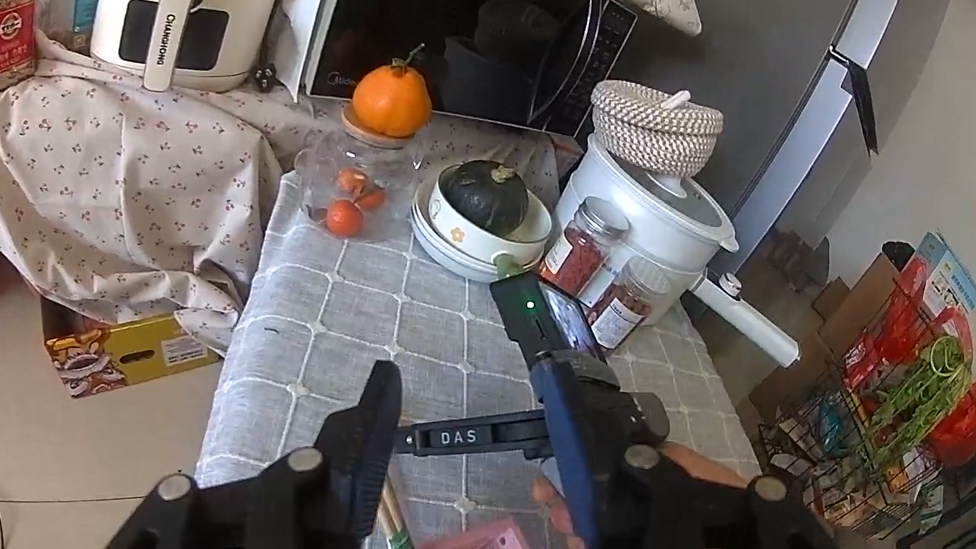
For a robot that picked up the white cooker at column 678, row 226, which way would it carry it to reach the microwave at column 513, row 32, left or right in the frame?
A: left
B: right
A: left

Where the dark squash at column 489, row 193 currently is, that's where the microwave at column 513, row 32 should go; what's the move in the camera's left/right, up/down and forward/back directions?
A: 3.6 cm to the left; 22.8 cm up; 3.9 cm back
B: 3.6 cm to the left; 22.8 cm down; 3.9 cm back
C: 3.6 cm to the right; 22.8 cm up; 3.9 cm back
D: 3.6 cm to the right; 22.8 cm down; 3.9 cm back
B: 3.6 cm to the left; 22.8 cm down; 3.9 cm back

Tell me whether the microwave at column 513, row 32 needs to go down or up in the image to reach the white cooker.
A: up
B: down
B: down

